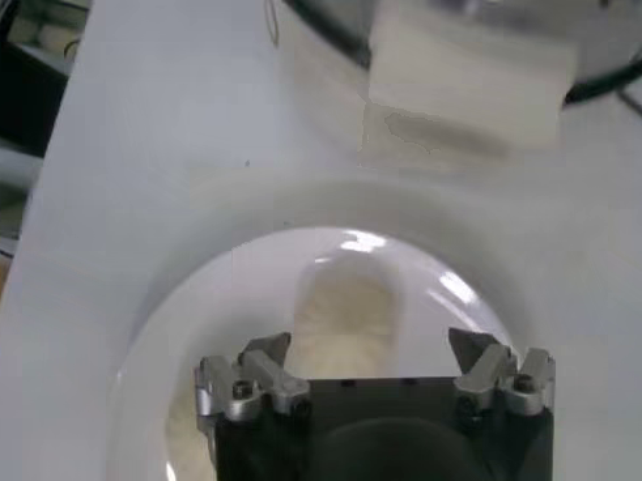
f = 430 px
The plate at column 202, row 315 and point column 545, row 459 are 0.25 m apart.
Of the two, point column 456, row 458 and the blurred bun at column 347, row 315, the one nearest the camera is point column 456, row 458.
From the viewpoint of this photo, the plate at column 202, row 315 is 0.32 m away.
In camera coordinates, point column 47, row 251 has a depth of 0.34 m.
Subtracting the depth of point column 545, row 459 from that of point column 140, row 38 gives 0.25 m.
